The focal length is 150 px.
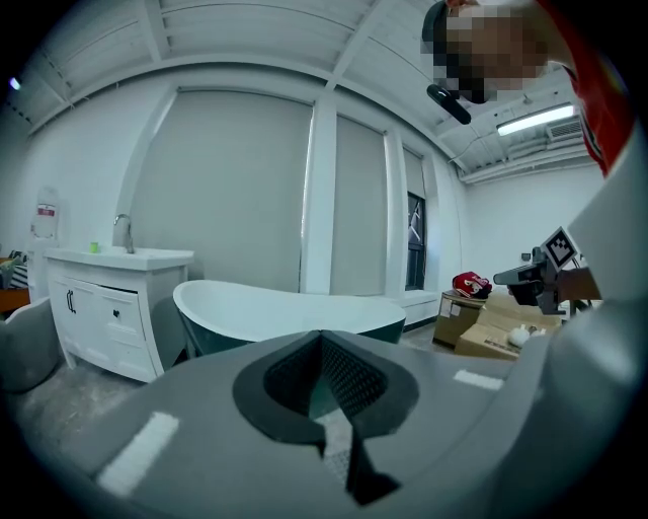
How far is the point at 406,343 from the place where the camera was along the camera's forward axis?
1340 mm

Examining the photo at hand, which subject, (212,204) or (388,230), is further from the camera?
(388,230)

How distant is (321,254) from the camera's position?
123.1 centimetres

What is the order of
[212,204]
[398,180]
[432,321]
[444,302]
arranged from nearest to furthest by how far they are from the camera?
[212,204], [444,302], [398,180], [432,321]

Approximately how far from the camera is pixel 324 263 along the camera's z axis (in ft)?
4.075

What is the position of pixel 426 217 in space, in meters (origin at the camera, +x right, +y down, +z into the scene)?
(1.603, -0.620, 2.030)

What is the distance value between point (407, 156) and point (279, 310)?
260.6 centimetres

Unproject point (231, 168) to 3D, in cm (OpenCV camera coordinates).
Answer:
(-74.9, -74.1, 105.8)

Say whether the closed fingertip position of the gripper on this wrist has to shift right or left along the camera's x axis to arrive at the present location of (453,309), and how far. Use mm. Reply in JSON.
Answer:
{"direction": "right", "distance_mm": 1249}

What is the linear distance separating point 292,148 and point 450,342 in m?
2.406

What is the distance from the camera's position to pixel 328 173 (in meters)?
1.249

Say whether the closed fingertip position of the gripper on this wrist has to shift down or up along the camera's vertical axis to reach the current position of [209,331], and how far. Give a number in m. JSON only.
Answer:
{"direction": "down", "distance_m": 0.143}

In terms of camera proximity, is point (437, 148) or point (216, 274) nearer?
point (216, 274)

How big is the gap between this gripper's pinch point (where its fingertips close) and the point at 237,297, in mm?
936

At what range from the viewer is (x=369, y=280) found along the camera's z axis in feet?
5.261

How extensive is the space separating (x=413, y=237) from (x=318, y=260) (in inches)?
67.83

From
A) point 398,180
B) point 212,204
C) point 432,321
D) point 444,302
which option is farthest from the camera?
point 432,321

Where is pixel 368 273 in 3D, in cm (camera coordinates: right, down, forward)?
(49.7, 16.3, 159.7)

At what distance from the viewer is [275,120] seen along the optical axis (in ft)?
3.809

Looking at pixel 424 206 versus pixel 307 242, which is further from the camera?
pixel 424 206

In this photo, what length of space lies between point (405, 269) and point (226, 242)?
1749 mm

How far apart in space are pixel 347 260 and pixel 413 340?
1137 millimetres

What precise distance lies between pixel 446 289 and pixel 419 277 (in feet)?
1.544

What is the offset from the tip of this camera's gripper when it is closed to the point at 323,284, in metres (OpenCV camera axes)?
(0.007, 0.163, 1.129)

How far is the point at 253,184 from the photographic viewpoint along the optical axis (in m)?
1.139

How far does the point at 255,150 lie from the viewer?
44.12 inches

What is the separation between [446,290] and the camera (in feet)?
6.408
